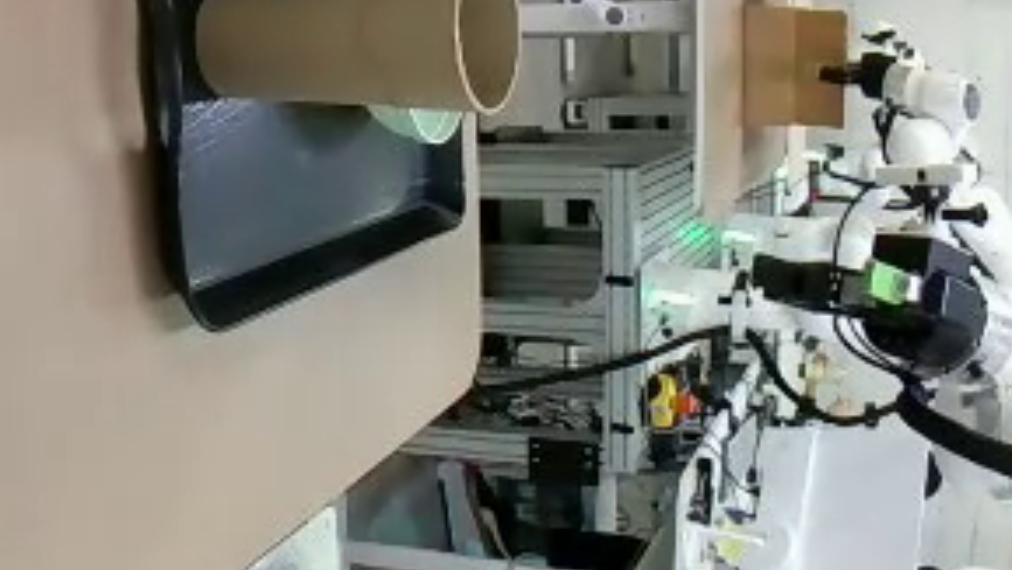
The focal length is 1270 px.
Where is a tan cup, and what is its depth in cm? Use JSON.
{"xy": [411, 29], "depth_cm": 58.7}
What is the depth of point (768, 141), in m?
2.833
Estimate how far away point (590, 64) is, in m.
4.624
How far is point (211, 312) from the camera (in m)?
0.675
